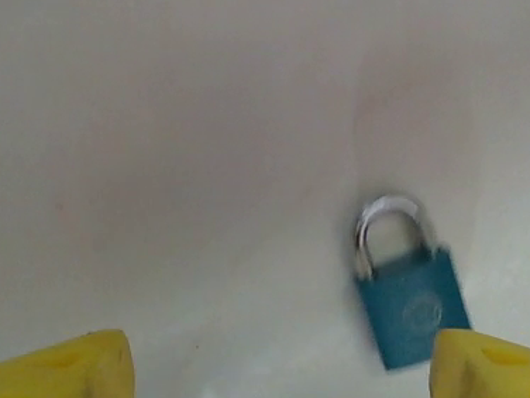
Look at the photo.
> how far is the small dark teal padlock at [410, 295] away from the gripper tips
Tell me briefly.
Roughly 51 mm.
